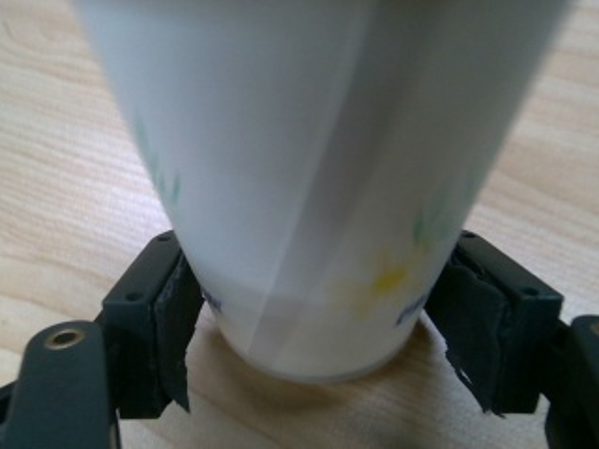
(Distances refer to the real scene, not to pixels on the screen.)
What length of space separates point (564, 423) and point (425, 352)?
0.141 ft

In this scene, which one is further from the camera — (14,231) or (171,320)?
(14,231)

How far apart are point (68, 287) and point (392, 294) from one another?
97 millimetres

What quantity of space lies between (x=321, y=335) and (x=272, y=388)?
3.9 cm

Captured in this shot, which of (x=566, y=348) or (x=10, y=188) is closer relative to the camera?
(x=566, y=348)

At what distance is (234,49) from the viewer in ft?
0.119

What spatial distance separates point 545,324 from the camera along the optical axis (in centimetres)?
6.9

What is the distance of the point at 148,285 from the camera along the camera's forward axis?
70mm

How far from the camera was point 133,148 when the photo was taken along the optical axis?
145mm

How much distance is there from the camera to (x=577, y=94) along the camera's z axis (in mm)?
158

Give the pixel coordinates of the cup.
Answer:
(322, 178)

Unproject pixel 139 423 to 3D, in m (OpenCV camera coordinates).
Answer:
(-0.039, 0.049, 0.097)

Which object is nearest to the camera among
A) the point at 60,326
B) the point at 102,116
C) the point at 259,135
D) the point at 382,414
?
the point at 259,135

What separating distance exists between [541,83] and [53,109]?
0.632ft

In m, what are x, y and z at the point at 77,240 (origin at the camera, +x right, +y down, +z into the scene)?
(-0.070, 0.005, 0.125)

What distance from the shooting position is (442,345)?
0.354 feet

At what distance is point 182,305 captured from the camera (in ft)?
0.256

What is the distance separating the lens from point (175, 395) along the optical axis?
0.073 m
